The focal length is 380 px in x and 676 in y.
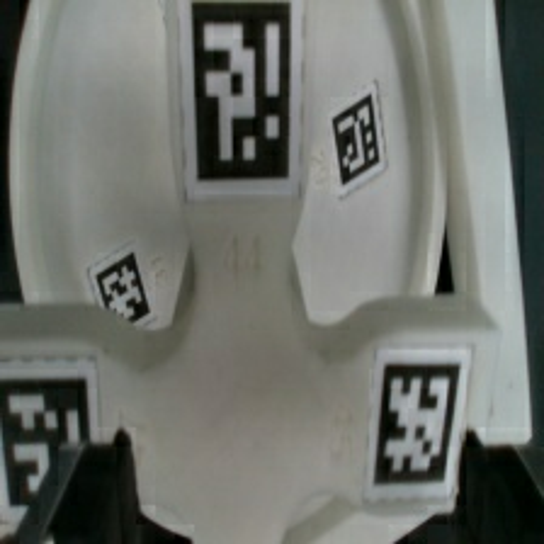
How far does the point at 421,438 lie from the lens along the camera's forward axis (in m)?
0.10

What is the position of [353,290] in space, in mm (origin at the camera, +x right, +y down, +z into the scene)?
(42, 7, 209)

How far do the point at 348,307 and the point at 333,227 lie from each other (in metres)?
0.03

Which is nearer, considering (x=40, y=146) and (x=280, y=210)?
(x=280, y=210)

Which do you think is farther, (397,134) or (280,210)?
(397,134)

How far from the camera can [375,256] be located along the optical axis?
0.21 meters

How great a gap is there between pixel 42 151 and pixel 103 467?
13.6 centimetres

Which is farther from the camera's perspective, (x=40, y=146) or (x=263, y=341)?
(x=40, y=146)

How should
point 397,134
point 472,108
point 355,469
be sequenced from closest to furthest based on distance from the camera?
point 355,469 → point 472,108 → point 397,134

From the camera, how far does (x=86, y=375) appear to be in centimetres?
8.9

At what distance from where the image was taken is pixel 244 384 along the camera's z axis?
9.2 centimetres

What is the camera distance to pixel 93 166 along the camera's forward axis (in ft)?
0.60

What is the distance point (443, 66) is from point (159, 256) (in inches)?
5.67

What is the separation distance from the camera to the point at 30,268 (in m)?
0.18

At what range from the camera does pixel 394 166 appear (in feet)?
0.65

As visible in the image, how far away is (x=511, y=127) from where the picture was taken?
0.20 m

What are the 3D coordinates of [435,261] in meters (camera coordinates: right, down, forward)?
(0.081, -0.002, 0.195)

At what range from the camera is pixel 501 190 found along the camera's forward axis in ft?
0.59

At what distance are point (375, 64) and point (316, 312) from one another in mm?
77

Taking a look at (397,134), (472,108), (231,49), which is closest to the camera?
(231,49)

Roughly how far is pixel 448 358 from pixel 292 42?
5.8 centimetres

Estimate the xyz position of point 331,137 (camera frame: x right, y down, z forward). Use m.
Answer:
(0.028, -0.037, 0.192)
